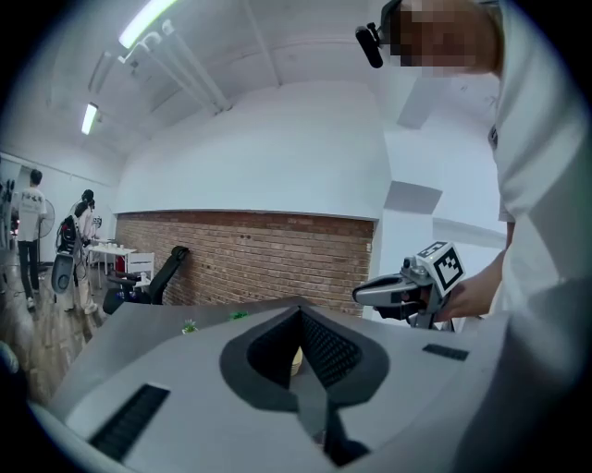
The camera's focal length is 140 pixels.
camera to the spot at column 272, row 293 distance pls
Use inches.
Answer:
46.5in
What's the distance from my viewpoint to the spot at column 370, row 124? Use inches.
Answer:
38.3in
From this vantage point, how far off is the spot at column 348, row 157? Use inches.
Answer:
39.2in
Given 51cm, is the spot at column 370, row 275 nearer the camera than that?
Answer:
no
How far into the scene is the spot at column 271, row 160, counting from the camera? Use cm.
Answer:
112.2cm
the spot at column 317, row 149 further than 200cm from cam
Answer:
no
